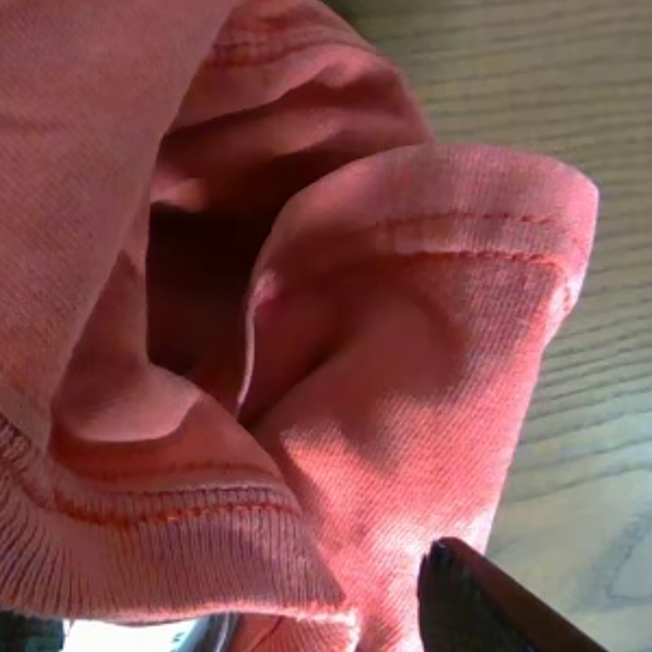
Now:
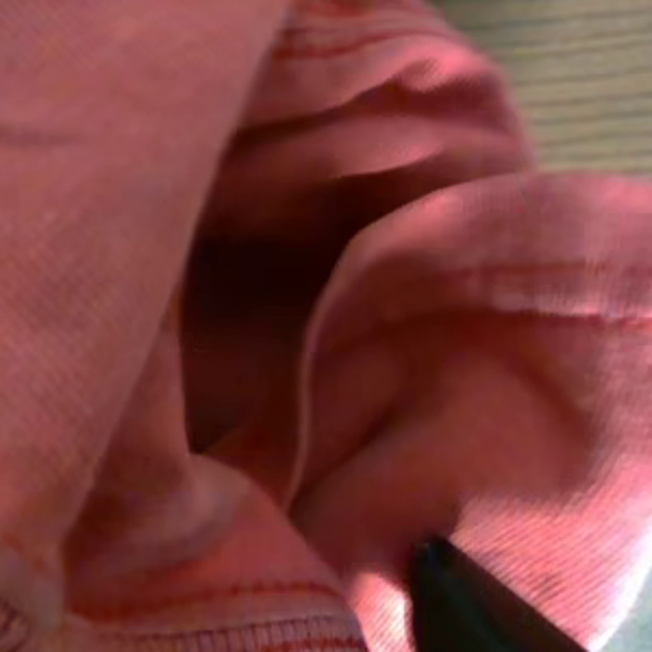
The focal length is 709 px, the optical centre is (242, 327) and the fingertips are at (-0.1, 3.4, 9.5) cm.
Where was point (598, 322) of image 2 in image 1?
[466, 256]
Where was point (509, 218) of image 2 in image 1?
[404, 181]
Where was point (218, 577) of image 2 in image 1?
[178, 456]
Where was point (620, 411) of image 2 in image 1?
[480, 322]
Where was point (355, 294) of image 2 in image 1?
[289, 248]
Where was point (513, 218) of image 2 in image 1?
[407, 181]
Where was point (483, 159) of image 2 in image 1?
[390, 140]
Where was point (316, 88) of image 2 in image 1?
[252, 88]
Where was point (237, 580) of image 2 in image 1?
[193, 459]
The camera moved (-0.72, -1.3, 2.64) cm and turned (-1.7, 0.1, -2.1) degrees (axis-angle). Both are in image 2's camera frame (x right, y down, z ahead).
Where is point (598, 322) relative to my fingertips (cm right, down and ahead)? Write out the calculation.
Match in image 1: (466, 256)
Lens distortion: small
Without the rotation = (466, 256) rotated by (1.7, -0.1, 2.1) degrees = (468, 243)
Parallax in x = 468 - 598 = -130 px
Pixels from centre = 468 - 242 = 226 px
Depth = (focal length × move right - pixels from centre × move ahead) / parallax = (709 × (-0.72) - 226 × 2.64) / (-130) = (-510.48 - 596.64) / (-130) = -1107.12 / (-130) = 8.5 cm
Right of the camera = (x - centre x) × depth / focal length = (598 - 242) × 8.5 / 709 = 4.3 cm
Down from the camera = (y - centre y) × depth / focal length = (322 - 327) × 8.5 / 709 = -0.1 cm
From the fingertips = (right, down, depth) - fingertips = (4.3, -0.1, 8.5) - (-0.1, 3.4, 9.5) = (4.4, -3.5, -1.0) cm
Is that point where the fingertips would close? no
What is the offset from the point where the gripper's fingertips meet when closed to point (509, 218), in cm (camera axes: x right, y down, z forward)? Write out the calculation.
Match in image 1: (404, 181)
Lens distortion: small
Without the rotation = (404, 181) rotated by (1.7, -0.1, 2.1) degrees = (409, 165)
Parallax in x = 409 - 509 = -100 px
Pixels from centre = 409 - 242 = 167 px
Depth = (focal length × move right - pixels from centre × move ahead) / parallax = (709 × (-0.72) - 167 × 2.64) / (-100) = (-510.48 - 440.88) / (-100) = -951.36 / (-100) = 9.5 cm
Right of the camera = (x - centre x) × depth / focal length = (509 - 242) × 9.5 / 709 = 3.6 cm
Down from the camera = (y - centre y) × depth / focal length = (218 - 327) × 9.5 / 709 = -1.5 cm
From the fingertips = (right, down, depth) - fingertips = (3.6, -1.5, 9.5) - (-0.1, 3.4, 9.5) = (3.7, -4.9, 0.0) cm
Is that point where the fingertips would close? no
